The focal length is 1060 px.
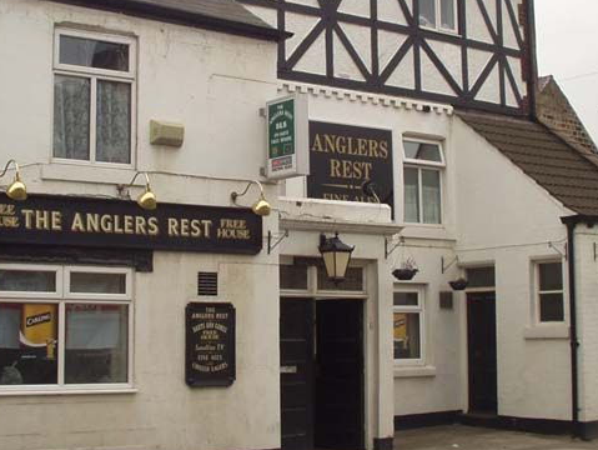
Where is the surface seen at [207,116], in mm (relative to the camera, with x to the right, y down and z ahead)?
(-1225, -1451, 14148)

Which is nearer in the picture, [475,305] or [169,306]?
[169,306]

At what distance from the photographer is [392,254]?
19.2 m

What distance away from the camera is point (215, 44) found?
566 inches

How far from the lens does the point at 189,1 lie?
14.6 metres

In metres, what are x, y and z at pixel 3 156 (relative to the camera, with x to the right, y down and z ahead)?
(-3.55, -0.81, 12.56)

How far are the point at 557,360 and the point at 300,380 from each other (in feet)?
16.2

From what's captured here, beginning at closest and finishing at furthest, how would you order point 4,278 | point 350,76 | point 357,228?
point 4,278 → point 357,228 → point 350,76

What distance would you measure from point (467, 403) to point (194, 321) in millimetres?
8111

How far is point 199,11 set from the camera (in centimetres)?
1423

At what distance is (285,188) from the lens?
57.0 ft

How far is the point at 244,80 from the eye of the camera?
47.9 feet

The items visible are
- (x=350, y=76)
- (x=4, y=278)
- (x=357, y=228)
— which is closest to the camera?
(x=4, y=278)

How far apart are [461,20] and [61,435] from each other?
12.2 metres

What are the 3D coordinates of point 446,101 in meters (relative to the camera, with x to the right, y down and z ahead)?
(2.83, -2.37, 20.39)

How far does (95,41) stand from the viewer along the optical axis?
534 inches

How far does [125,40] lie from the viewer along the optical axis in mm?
13708

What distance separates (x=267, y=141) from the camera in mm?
14462

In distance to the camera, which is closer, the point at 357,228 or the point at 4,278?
the point at 4,278

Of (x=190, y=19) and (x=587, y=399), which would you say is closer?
(x=190, y=19)

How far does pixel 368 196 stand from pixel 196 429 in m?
6.64

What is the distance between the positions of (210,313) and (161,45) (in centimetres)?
358

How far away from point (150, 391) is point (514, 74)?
11911 millimetres
